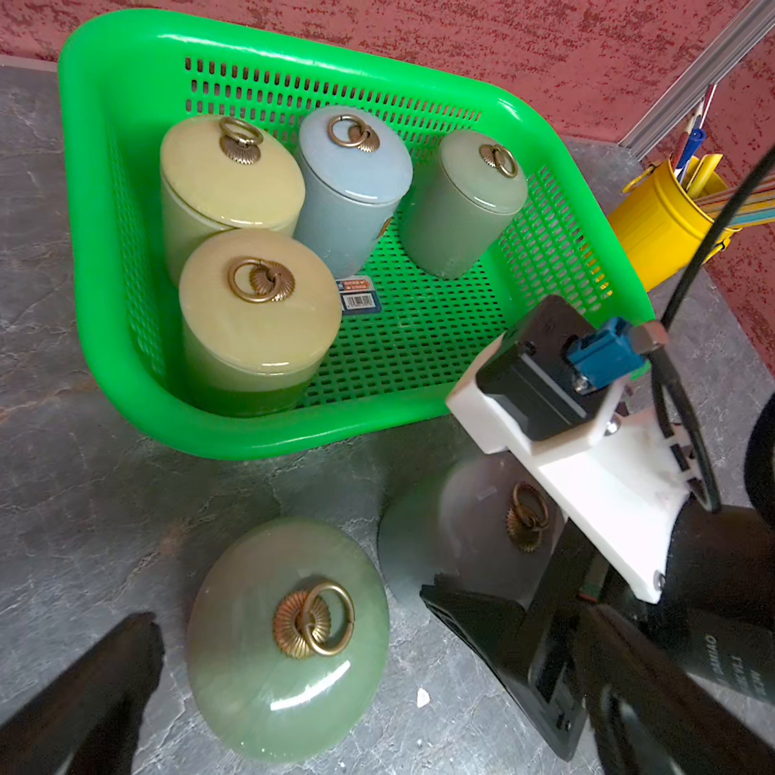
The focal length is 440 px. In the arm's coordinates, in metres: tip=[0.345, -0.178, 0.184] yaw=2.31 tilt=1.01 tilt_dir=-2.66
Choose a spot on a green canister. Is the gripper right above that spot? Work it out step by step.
Green canister: pixel (291, 637)
Where the gripper would land: (290, 632)
Offset right in the picture ≈ 0.001 m
Offset up in the picture ≈ -0.002 m
Picture right, in the arm's axes = (cos(yaw), sin(yaw)) = (cos(2.31), sin(2.31)) = (-0.674, 0.739)
Picture up, in the arm's axes = (-sin(yaw), cos(yaw)) = (-0.739, -0.674)
Move = offset right × picture right + offset up × picture up = 0.001 × (-0.674, 0.739) + (-0.002) × (-0.739, -0.674) = (0.001, 0.002) m
New position = tip + move = (0.345, -0.178) + (0.001, 0.002) = (0.346, -0.176) m
Distance to move = √(0.001² + 0.002²) = 0.002 m
Lined up (within 0.02 m)? 0.002 < 0.02, so yes
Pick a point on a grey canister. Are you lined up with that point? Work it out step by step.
Grey canister: pixel (464, 529)
Where the gripper would land: (290, 632)
Offset right in the picture ≈ 0.083 m
Offset up in the picture ≈ 0.041 m
Picture right, in the arm's axes = (cos(yaw), sin(yaw)) = (cos(2.31), sin(2.31)) = (-0.674, 0.739)
Picture up, in the arm's axes = (-sin(yaw), cos(yaw)) = (-0.739, -0.674)
Move = offset right × picture right + offset up × picture up = 0.083 × (-0.674, 0.739) + 0.041 × (-0.739, -0.674) = (-0.086, 0.034) m
New position = tip + move = (0.345, -0.178) + (-0.086, 0.034) = (0.259, -0.144) m
Distance to move = √((-0.086)² + 0.034²) = 0.092 m
Lined up (within 0.02 m)? 0.092 ≥ 0.02, so no
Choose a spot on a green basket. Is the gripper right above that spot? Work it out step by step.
Green basket: pixel (81, 268)
Where the gripper would land: (290, 632)
Offset right in the picture ≈ -0.099 m
Offset up in the picture ≈ 0.126 m
Picture right, in the arm's axes = (cos(yaw), sin(yaw)) = (cos(2.31), sin(2.31)) = (-0.674, 0.739)
Picture up, in the arm's axes = (-sin(yaw), cos(yaw)) = (-0.739, -0.674)
Move = offset right × picture right + offset up × picture up = -0.099 × (-0.674, 0.739) + 0.126 × (-0.739, -0.674) = (-0.026, -0.158) m
New position = tip + move = (0.345, -0.178) + (-0.026, -0.158) = (0.319, -0.336) m
Distance to move = √((-0.026)² + (-0.158)²) = 0.160 m
Lined up (within 0.02 m)? 0.160 ≥ 0.02, so no
